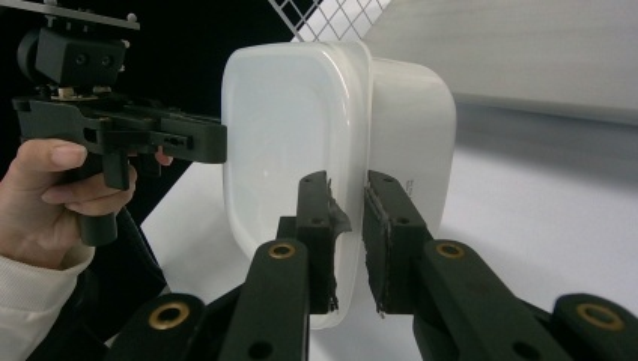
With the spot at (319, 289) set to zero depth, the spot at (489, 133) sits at 0.18 m.
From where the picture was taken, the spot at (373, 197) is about 0.09 m away.
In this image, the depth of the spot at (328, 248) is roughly 0.07 m.
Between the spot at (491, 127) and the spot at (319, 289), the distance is 0.23 m.
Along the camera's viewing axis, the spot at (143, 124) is 0.18 m out.
